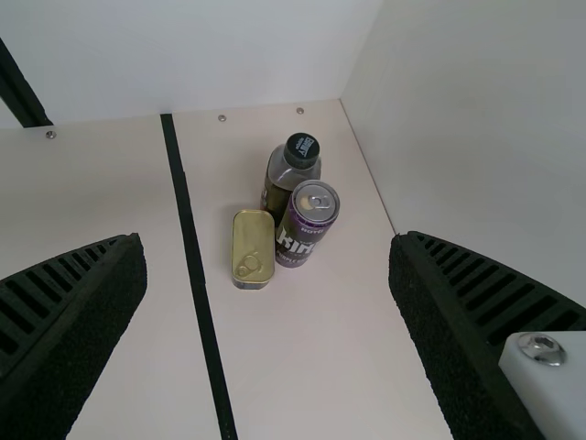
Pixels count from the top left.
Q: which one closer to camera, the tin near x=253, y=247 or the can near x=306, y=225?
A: The can
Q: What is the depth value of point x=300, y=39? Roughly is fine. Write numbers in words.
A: Five hundred thirty millimetres
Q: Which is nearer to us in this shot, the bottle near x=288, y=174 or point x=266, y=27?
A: The bottle near x=288, y=174
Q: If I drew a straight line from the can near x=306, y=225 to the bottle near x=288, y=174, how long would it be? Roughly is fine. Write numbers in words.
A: Seventy-one millimetres
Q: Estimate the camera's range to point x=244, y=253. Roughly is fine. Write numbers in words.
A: Four hundred sixty-six millimetres
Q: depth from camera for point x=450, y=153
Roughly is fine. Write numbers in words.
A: Four hundred forty-two millimetres
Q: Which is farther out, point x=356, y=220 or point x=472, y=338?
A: Point x=356, y=220
